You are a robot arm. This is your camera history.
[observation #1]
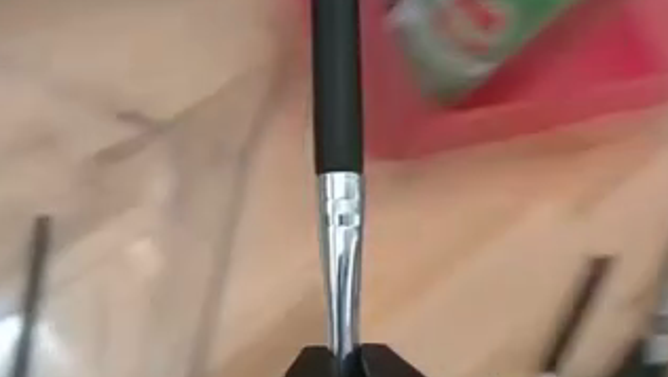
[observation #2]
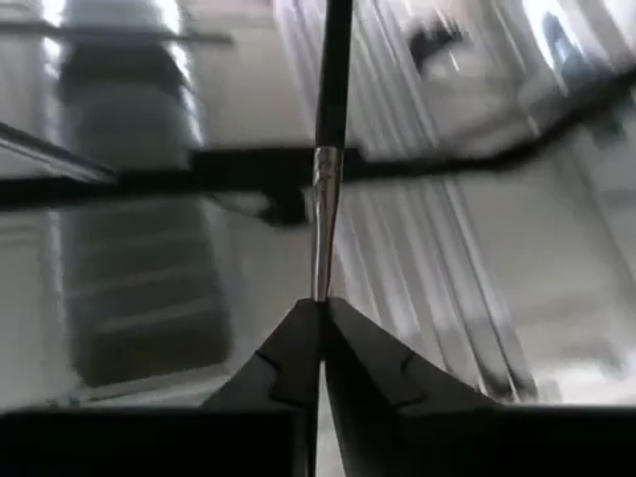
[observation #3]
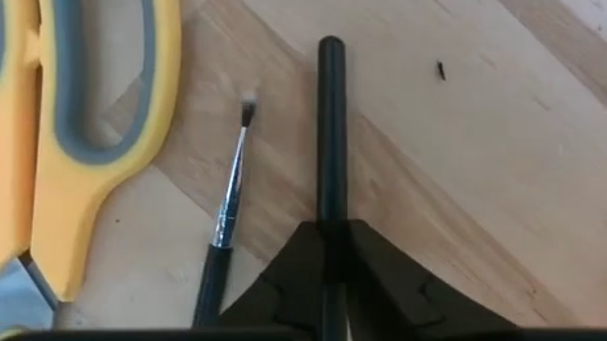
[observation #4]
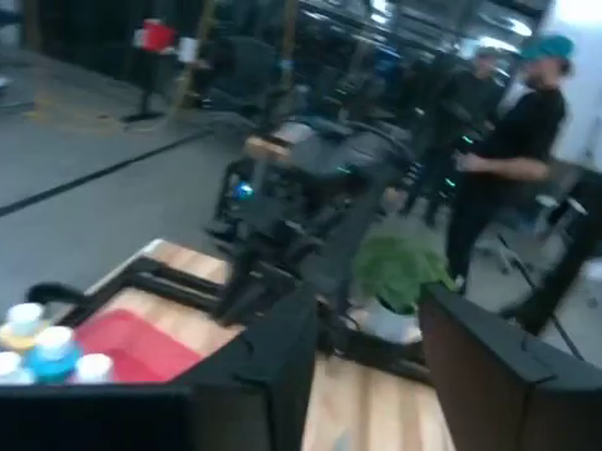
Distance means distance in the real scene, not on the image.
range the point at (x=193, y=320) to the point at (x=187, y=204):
2604 mm
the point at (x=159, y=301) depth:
780 mm
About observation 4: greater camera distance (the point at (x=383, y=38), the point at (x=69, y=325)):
The point at (x=383, y=38)
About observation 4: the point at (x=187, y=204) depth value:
3249 mm
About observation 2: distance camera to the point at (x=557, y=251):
1385 mm
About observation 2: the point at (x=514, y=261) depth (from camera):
1340 mm
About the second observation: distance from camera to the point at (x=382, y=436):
64 mm
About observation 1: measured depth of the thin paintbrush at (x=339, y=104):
106 mm
